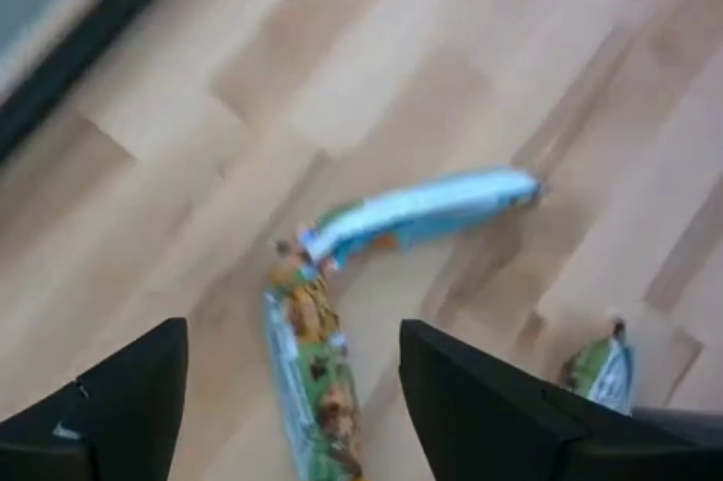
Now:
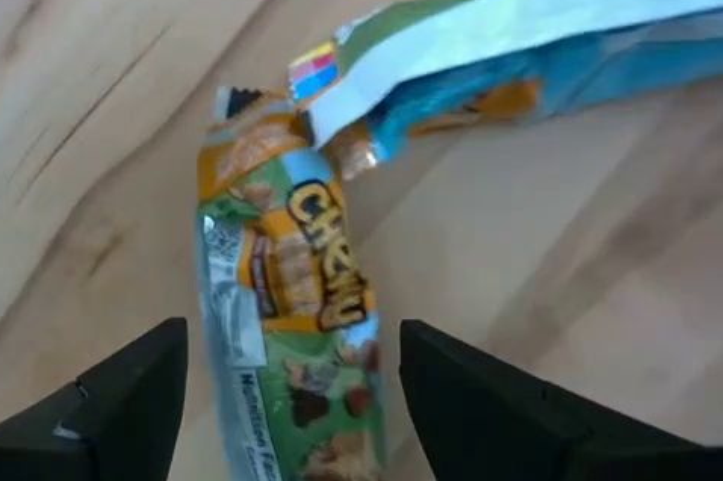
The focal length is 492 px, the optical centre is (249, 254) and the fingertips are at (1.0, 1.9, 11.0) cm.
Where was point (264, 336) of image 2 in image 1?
[296, 343]
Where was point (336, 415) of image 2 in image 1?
[331, 374]
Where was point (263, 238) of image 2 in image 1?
[295, 300]
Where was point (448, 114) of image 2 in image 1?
[361, 250]
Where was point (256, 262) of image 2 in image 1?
[292, 311]
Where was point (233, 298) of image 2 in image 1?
[281, 329]
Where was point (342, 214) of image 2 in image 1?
[326, 291]
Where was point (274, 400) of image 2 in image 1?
[303, 370]
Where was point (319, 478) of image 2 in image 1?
[327, 405]
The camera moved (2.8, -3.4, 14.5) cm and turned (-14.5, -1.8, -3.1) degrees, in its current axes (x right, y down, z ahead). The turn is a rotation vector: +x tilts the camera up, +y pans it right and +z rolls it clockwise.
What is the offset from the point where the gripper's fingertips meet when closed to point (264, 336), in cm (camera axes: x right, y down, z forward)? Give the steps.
Match in image 1: (296, 343)
Lens distortion: small
Corrected for the turn = (296, 343) rotated by (14.5, 1.8, 3.1) degrees = (309, 220)
Parallax in y = 220 - 336 = -116 px
Pixels from centre = 220 - 254 = -34 px
Depth = (focal length * move down - pixels from centre * move ahead) / parallax = (492 * (-3.4) - (-34) * 14.5) / (-116) = (-1672.8 - (-493)) / (-116) = -1179.8 / (-116) = 10.2 cm
Right of the camera = (x - centre x) * depth / focal length = (264 - 249) * 10.2 / 492 = 0.3 cm
Down from the camera = (y - centre y) * depth / focal length = (336 - 254) * 10.2 / 492 = 1.7 cm
Offset = (right, down, depth) - fingertips = (0.3, 1.7, 10.2) - (1.0, 1.9, 11.0) = (-0.7, -0.2, -0.8) cm
Between the fingers? yes
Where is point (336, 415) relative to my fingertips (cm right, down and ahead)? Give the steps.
Match in image 1: (331, 374)
Lens distortion: small
Corrected for the turn = (331, 374) rotated by (14.5, 1.8, 3.1) degrees = (341, 252)
Parallax in y = 252 - 415 = -163 px
Pixels from centre = 252 - 254 = -2 px
Depth = (focal length * move down - pixels from centre * move ahead) / parallax = (492 * (-3.4) - (-2) * 14.5) / (-163) = (-1672.8 - (-29)) / (-163) = -1643.8 / (-163) = 10.1 cm
Right of the camera = (x - centre x) * depth / focal length = (336 - 249) * 10.1 / 492 = 1.8 cm
Down from the camera = (y - centre y) * depth / focal length = (415 - 254) * 10.1 / 492 = 3.3 cm
Offset = (right, down, depth) - fingertips = (1.8, 3.3, 10.1) - (1.0, 1.9, 11.0) = (0.8, 1.4, -0.9) cm
Between the fingers? maybe
